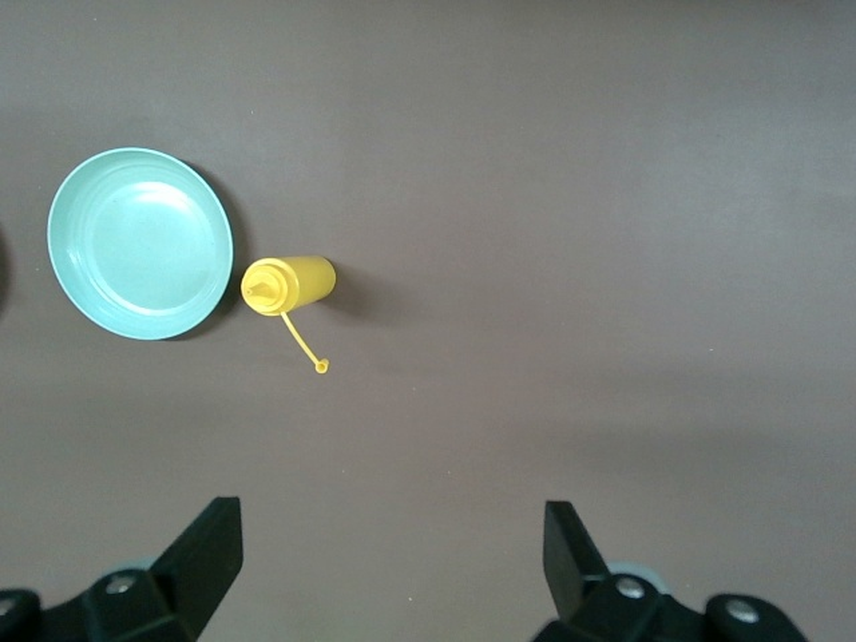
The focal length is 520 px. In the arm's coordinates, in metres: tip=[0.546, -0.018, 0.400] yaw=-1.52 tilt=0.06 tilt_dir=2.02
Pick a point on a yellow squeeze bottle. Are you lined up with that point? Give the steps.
Yellow squeeze bottle: at (277, 286)
Where the gripper would land: (437, 327)
Error right in the picture ≈ -0.122 m
Error up in the picture ≈ 0.054 m
Picture right, in the arm's axes = (cos(yaw), sin(yaw)) = (cos(-1.52), sin(-1.52)) = (0.051, -0.999)
Picture up, in the arm's axes = (-sin(yaw), cos(yaw)) = (0.999, 0.051)
Move = error right × picture right + error up × picture up = -0.122 × (0.051, -0.999) + 0.054 × (0.999, 0.051) = (0.048, 0.125) m
New position = tip + move = (0.546, -0.018) + (0.048, 0.125) = (0.594, 0.107) m
Distance to move = √(0.048² + 0.125²) = 0.134 m
Lined up (within 0.02 m)? 0.134 ≥ 0.02, so no
